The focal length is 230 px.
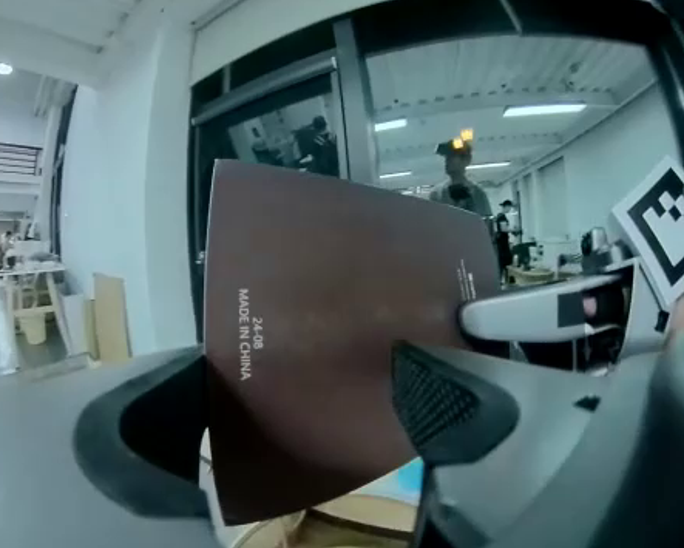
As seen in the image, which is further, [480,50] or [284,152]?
[480,50]

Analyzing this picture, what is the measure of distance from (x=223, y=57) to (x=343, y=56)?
2.149 feet

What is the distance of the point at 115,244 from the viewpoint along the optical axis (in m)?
0.921

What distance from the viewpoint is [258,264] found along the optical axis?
9.0 centimetres

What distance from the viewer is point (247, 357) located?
0.081m

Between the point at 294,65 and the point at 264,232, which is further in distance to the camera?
the point at 294,65

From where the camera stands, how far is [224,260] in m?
0.084

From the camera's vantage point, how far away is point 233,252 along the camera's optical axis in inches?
3.37

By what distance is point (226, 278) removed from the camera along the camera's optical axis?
8.3 cm

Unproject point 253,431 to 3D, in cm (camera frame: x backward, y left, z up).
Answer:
(-8.1, 3.1, -6.3)

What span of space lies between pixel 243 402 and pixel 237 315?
0.033 metres

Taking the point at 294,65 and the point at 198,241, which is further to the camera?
the point at 198,241

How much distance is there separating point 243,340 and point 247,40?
131.1cm

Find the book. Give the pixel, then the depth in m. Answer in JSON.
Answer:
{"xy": [323, 343], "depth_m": 0.099}

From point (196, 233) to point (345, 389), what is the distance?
1210 millimetres

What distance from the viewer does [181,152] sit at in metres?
0.897

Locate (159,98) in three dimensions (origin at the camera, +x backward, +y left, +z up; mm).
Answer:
(-712, 874, 846)

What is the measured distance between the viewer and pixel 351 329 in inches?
4.19
